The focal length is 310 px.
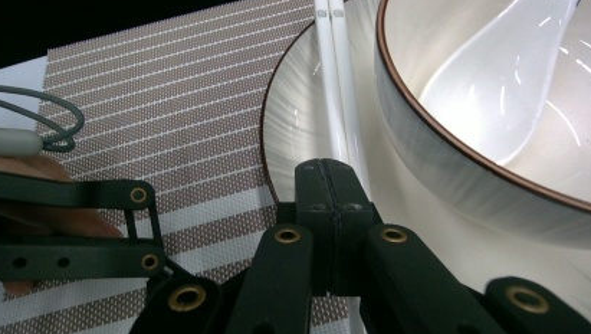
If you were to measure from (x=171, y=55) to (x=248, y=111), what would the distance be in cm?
7.9

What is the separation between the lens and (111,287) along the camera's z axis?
0.145 metres

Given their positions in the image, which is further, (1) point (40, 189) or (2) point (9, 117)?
(2) point (9, 117)

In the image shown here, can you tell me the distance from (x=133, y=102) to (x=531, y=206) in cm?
20.7

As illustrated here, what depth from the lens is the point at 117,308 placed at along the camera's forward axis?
14.0 centimetres

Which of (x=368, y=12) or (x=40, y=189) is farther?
(x=368, y=12)

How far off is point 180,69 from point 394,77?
16.3 cm

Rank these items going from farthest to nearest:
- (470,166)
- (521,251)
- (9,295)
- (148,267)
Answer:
(9,295) > (521,251) > (148,267) > (470,166)

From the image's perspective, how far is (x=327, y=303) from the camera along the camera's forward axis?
0.127 meters

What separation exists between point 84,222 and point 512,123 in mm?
159

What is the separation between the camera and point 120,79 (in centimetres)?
20.8

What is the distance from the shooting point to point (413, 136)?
8.5cm

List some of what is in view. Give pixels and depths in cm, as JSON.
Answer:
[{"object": "plate", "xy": [294, 131], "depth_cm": 14.6}, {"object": "ceramic spoon", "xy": [495, 74], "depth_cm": 12.0}, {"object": "bowl", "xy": [452, 174], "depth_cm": 8.0}]

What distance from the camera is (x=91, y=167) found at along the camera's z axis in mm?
179

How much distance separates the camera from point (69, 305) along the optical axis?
5.66 inches

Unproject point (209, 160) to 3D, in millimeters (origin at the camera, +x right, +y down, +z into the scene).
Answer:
(-47, -4, 169)

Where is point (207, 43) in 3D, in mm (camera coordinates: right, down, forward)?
(-60, -84, 213)

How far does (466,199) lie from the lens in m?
0.084
